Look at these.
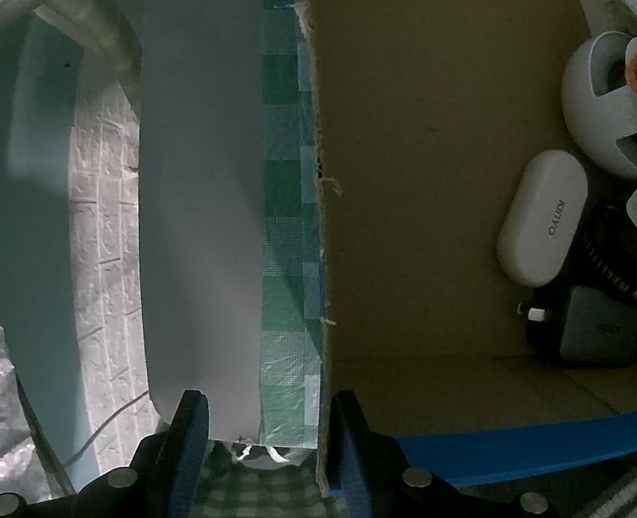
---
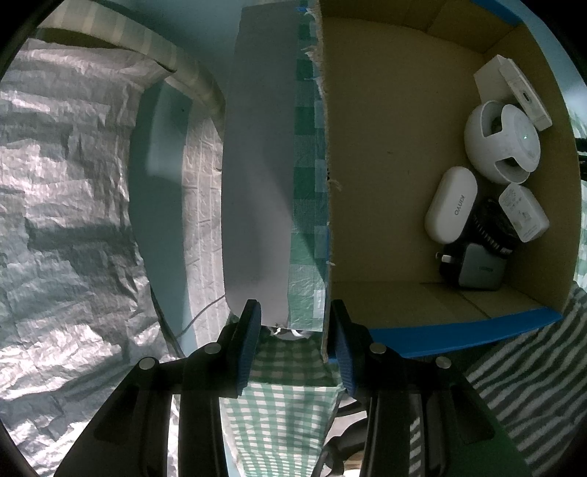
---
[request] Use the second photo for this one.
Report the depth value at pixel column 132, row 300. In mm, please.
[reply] 236 mm
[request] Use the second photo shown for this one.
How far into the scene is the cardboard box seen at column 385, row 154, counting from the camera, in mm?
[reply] 174 mm
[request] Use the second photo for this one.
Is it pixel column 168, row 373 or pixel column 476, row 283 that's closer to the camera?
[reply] Pixel column 168, row 373
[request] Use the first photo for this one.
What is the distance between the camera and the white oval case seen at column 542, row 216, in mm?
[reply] 175 mm
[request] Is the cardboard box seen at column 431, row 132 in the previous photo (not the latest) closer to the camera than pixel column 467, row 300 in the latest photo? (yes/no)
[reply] No
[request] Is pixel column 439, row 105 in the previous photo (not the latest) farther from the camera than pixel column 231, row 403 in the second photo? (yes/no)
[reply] No
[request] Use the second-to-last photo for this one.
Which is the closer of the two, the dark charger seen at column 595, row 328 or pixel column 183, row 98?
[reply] The dark charger seen at column 595, row 328
